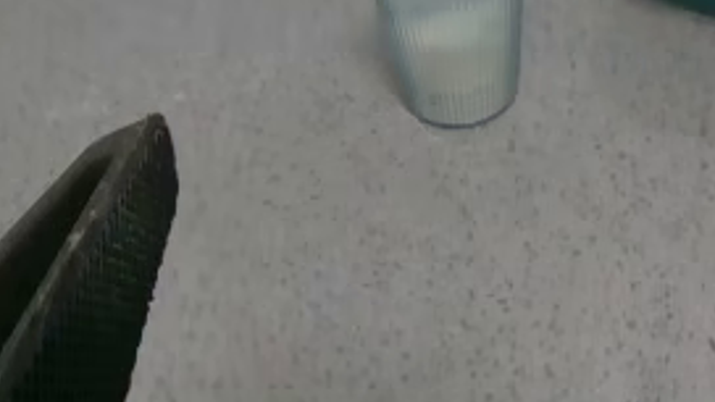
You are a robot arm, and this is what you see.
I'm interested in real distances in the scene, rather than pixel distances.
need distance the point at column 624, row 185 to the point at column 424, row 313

About 5.1 inches apart.

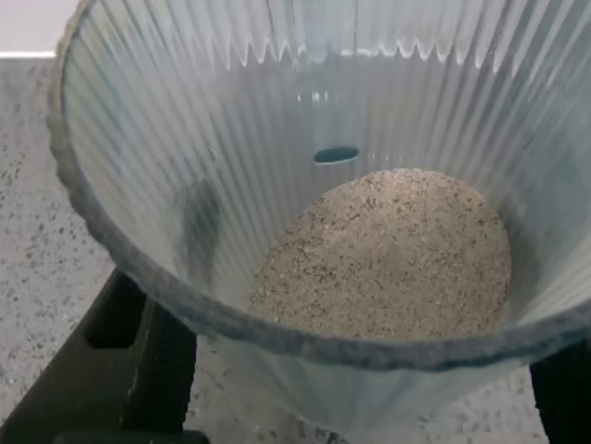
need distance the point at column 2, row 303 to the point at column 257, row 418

About 5.8 inches apart.

